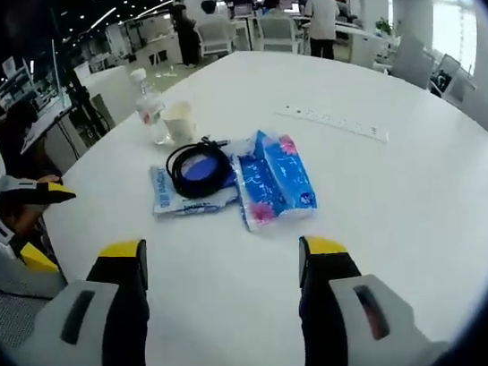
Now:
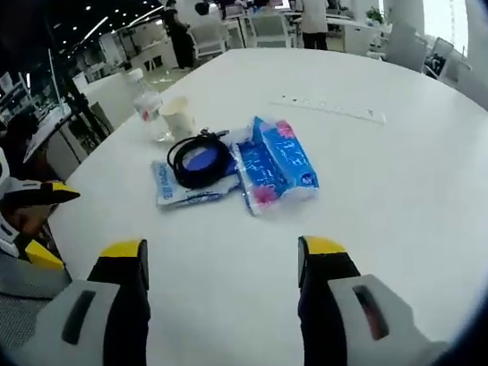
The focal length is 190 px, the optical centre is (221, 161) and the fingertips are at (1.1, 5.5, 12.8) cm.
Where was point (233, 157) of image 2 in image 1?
[233, 169]
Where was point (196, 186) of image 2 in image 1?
[194, 196]
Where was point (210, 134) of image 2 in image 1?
[211, 143]
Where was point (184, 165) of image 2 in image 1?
[183, 174]
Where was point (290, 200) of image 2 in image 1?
[288, 219]
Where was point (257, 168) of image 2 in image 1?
[256, 183]
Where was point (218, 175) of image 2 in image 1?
[216, 186]
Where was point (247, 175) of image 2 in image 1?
[246, 190]
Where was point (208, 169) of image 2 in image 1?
[207, 179]
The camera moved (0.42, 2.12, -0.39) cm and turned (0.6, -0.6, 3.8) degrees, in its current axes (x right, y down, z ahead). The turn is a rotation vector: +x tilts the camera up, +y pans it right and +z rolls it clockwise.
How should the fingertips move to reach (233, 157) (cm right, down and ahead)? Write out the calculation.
Match in image 1: (233, 169)
Lens distortion: small
Without the rotation = (233, 169) rotated by (-0.6, 0.6, -3.8) degrees = (236, 170)
Shift in y = 170 − 157 = 13 px
Pixels from centre = 170 − 161 = 9 px
Depth = (focal length × move down − pixels from centre × move ahead) / shift = (190 × 2.12 − 9 × (-0.39)) / 13 = (402.8 − (-3.51)) / 13 = 406.31 / 13 = 31.3 cm
Right of the camera = (x − centre x) × depth / focal length = (233 − 221) × 31.3 / 190 = 2.0 cm
Down from the camera = (y − centre y) × depth / focal length = (157 − 161) × 31.3 / 190 = -0.7 cm
From the fingertips = (right, down, depth) − fingertips = (2.0, -0.7, 31.3) − (1.1, 5.5, 12.8) = (0.9, -6.2, 18.5) cm
Between the fingers? no
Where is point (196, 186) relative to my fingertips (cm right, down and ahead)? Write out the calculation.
Match in image 1: (194, 196)
Lens distortion: small
Without the rotation = (194, 196) rotated by (-0.6, 0.6, -3.8) degrees = (198, 200)
Shift in y = 200 − 186 = 14 px
Pixels from centre = 200 − 161 = 39 px
Depth = (focal length × move down − pixels from centre × move ahead) / shift = (190 × 2.12 − 39 × (-0.39)) / 14 = (402.8 − (-15.21)) / 14 = 418.01 / 14 = 29.9 cm
Right of the camera ≈ -3.9 cm
Down from the camera ≈ 4.1 cm
From the fingertips = (right, down, depth) − fingertips = (-3.9, 4.1, 29.9) − (1.1, 5.5, 12.8) = (-5.0, -1.4, 17.1) cm
Between the fingers? no
